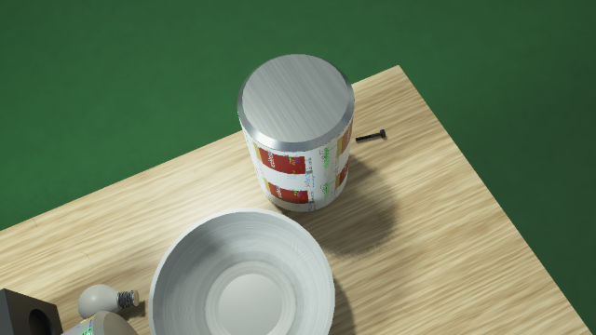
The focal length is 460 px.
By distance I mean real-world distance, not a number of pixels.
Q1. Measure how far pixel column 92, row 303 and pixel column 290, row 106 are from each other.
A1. Roughly 7.6 inches.

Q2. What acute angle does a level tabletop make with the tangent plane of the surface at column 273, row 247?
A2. Roughly 47 degrees.

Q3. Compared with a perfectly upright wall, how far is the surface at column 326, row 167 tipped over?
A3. Roughly 0 degrees.

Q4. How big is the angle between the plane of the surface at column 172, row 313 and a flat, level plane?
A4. Roughly 60 degrees.

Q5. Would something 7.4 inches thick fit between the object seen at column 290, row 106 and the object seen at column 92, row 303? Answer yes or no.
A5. No.

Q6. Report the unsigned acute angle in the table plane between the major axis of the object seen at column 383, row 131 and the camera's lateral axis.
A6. Roughly 12 degrees.

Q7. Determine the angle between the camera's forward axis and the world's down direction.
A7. Roughly 26 degrees.

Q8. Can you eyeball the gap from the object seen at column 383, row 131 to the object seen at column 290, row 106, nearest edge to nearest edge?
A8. Roughly 0.6 inches.

